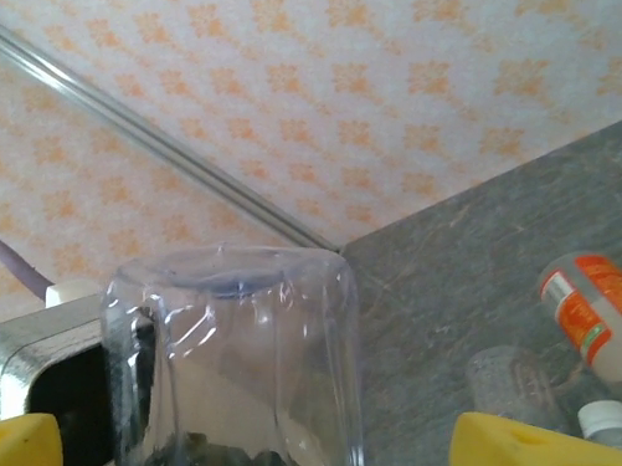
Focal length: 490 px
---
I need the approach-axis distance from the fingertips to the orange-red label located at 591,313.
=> 21.9 centimetres
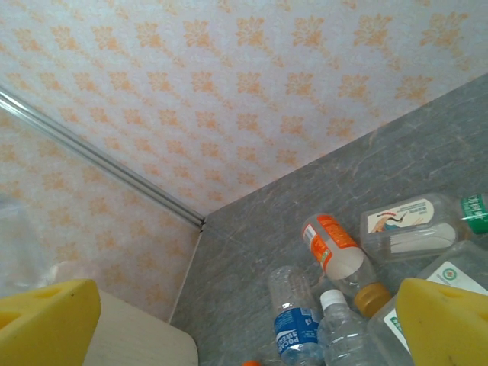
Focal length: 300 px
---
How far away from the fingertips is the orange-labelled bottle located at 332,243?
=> 33.2 centimetres
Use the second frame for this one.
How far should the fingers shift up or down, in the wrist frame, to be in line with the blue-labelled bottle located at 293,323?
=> down 25.1 centimetres
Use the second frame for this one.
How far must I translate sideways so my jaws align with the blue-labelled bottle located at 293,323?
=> right 5.7 centimetres
